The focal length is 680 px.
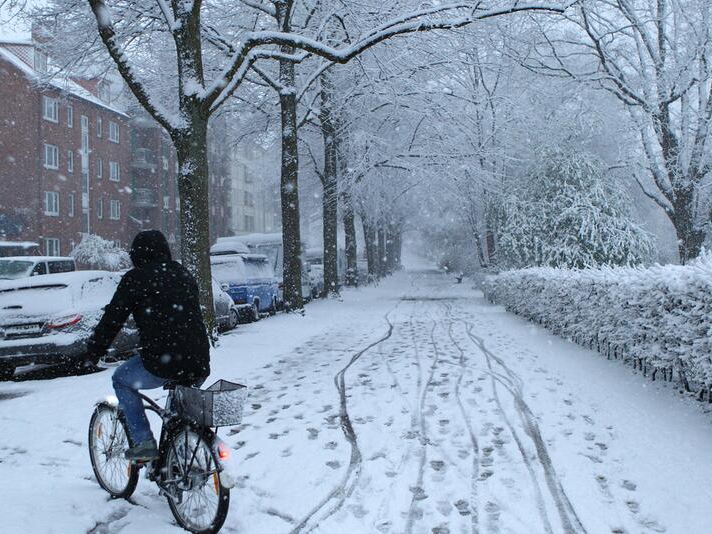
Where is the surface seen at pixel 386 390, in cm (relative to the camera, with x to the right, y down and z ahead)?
(39, 159, 874)

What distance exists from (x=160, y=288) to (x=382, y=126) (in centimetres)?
2182

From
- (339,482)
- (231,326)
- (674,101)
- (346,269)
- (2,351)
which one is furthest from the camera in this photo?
(346,269)

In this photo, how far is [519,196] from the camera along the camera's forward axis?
2730cm

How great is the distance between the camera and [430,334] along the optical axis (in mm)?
15201

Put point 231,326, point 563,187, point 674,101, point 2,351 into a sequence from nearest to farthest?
point 2,351 < point 231,326 < point 674,101 < point 563,187

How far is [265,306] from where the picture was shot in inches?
816

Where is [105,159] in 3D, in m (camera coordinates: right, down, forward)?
(-17.80, -7.63, 48.01)

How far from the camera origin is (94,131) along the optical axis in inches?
1818

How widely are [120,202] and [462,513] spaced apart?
49926mm

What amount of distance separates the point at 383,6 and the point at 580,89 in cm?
920

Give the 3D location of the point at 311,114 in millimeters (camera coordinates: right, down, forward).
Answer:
(-1705, -5827, 25919)

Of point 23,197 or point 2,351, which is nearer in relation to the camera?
point 2,351

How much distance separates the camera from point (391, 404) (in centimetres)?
792

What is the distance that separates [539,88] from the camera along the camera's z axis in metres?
26.3

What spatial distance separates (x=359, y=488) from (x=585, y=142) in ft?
82.2

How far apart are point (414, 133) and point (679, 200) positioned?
29.1 ft

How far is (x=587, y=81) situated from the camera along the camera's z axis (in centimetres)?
2060

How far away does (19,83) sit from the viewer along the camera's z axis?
128ft

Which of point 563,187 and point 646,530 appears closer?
point 646,530

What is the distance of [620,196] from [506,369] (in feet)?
61.2

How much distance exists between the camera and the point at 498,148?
2452 centimetres

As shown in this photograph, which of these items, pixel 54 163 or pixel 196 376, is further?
pixel 54 163
